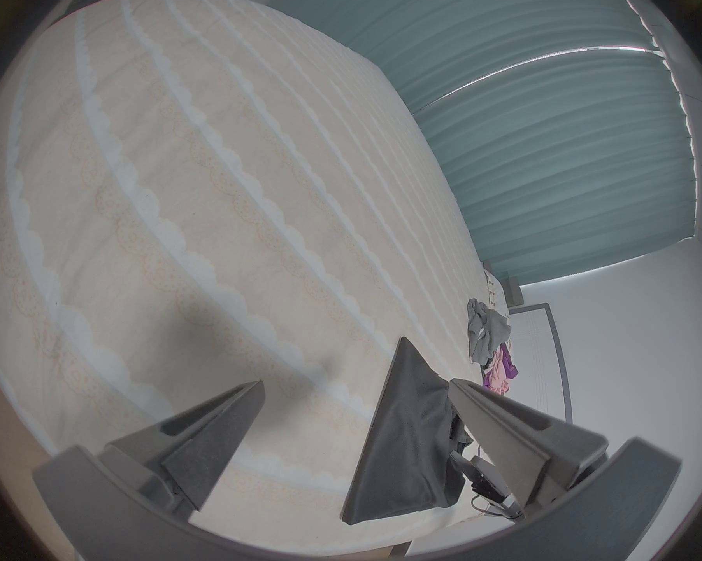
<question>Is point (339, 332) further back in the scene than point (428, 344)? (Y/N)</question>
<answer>N.</answer>
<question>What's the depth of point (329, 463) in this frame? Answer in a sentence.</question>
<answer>Point (329, 463) sits 13.3 centimetres from the camera.</answer>
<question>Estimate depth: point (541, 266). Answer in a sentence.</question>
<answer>The camera's distance to point (541, 266) comes out to 134.8 centimetres.</answer>
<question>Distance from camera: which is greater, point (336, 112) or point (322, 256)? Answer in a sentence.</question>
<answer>Depth comparison of point (336, 112) and point (322, 256): the farther is point (336, 112).</answer>
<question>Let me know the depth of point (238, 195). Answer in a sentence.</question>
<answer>The camera is separated from point (238, 195) by 13.8 centimetres.</answer>
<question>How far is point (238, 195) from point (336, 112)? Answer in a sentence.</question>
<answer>From point (238, 195) to point (336, 112) it is 25.7 centimetres.</answer>
